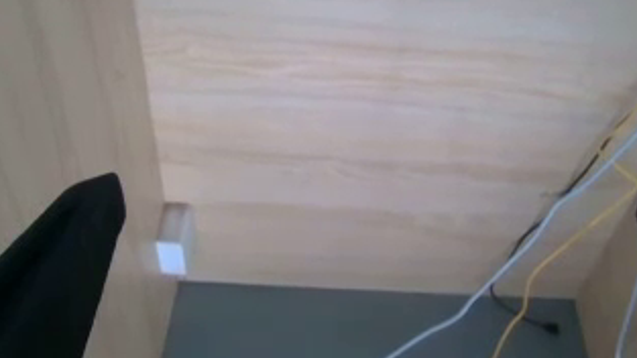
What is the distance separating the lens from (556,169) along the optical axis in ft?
3.323

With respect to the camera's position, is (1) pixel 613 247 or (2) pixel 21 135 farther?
(1) pixel 613 247

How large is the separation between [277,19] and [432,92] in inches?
8.92

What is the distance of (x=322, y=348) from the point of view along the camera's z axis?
1129 millimetres

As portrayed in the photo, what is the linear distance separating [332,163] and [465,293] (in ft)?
1.289

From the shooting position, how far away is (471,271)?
1.180 m

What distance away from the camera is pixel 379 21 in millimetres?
845

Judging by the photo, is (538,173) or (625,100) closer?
(625,100)

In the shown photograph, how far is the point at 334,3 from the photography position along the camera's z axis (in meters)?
0.828

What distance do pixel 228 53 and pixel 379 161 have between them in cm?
27.2

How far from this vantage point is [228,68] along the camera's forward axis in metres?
0.891

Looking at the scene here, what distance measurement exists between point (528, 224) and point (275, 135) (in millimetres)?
439

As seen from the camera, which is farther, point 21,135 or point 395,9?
point 395,9

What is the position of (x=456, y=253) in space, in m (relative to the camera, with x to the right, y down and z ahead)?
(0.235, 0.127, 1.144)

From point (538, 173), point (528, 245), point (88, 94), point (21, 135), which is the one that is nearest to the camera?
point (21, 135)

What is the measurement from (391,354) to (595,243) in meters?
0.384

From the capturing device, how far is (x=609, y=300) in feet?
3.600

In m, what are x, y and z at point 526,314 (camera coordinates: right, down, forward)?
(0.370, 0.241, 1.192)

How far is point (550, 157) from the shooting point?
3.268ft

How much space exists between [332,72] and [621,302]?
0.590 m

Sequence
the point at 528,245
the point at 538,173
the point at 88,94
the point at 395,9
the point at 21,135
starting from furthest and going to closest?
the point at 528,245, the point at 538,173, the point at 395,9, the point at 88,94, the point at 21,135

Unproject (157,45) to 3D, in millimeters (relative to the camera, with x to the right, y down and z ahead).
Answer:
(-196, -163, 869)

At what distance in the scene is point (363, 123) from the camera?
3.129 feet
